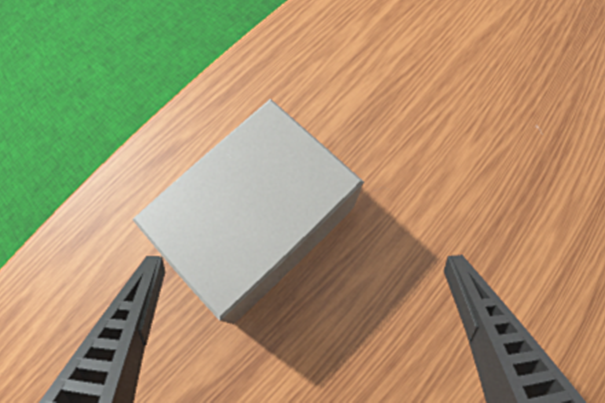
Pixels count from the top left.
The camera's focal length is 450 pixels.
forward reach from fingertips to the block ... 4.5 centimetres.
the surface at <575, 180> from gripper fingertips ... 19.7 centimetres.
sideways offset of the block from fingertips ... Left 2.3 centimetres.
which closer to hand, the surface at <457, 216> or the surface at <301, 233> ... The surface at <301, 233>.
